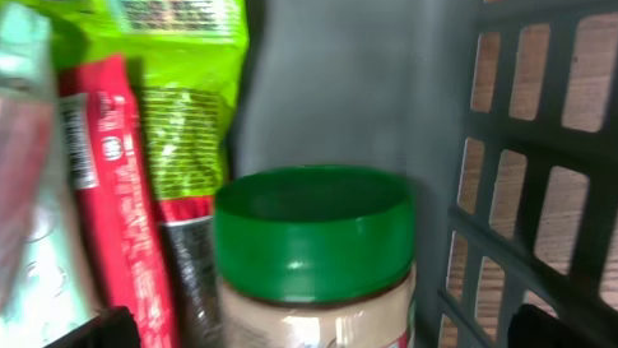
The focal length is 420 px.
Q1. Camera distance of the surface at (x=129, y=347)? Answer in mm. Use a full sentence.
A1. The range from the camera to the surface at (x=129, y=347) is 93 mm.

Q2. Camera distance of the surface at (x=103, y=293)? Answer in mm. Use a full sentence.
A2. The range from the camera to the surface at (x=103, y=293) is 149 mm.

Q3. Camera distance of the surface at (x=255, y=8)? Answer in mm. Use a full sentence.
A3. The range from the camera to the surface at (x=255, y=8) is 156 mm.

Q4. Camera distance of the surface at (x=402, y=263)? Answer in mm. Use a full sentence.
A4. The range from the camera to the surface at (x=402, y=263) is 124 mm.

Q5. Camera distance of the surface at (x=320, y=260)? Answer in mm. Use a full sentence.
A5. The range from the camera to the surface at (x=320, y=260) is 111 mm.

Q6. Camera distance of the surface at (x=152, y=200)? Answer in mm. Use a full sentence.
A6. The range from the camera to the surface at (x=152, y=200) is 149 mm.

